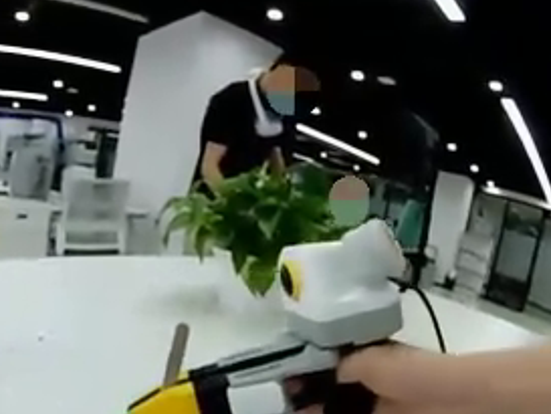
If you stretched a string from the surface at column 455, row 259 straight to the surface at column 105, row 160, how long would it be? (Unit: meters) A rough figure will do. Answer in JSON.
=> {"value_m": 4.7}
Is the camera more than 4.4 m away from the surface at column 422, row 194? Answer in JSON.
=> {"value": false}
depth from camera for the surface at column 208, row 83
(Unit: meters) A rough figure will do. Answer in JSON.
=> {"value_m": 3.3}
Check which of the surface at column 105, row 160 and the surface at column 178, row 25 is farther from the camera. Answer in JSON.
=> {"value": "surface at column 105, row 160"}
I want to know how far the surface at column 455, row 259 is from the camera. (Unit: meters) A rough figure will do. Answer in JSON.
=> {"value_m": 5.4}
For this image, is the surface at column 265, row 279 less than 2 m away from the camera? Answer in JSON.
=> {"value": true}
